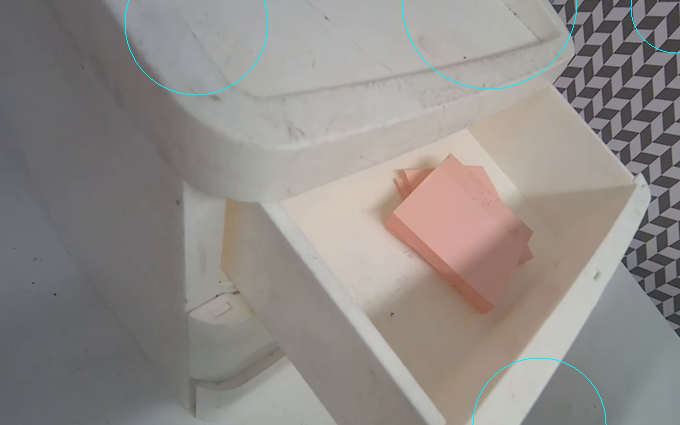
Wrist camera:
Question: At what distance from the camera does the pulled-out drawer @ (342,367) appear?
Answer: Approx. 11.8 cm

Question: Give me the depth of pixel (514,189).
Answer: Approx. 29.5 cm

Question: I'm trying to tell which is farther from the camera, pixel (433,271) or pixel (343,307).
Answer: Pixel (433,271)

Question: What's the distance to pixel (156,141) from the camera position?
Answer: Approx. 11.3 cm

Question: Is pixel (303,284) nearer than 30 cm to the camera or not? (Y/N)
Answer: Y

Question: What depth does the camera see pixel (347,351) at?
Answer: Approx. 11.3 cm

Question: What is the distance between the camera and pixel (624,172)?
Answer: Approx. 24.1 cm

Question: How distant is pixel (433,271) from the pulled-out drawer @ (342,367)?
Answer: Approx. 11.0 cm

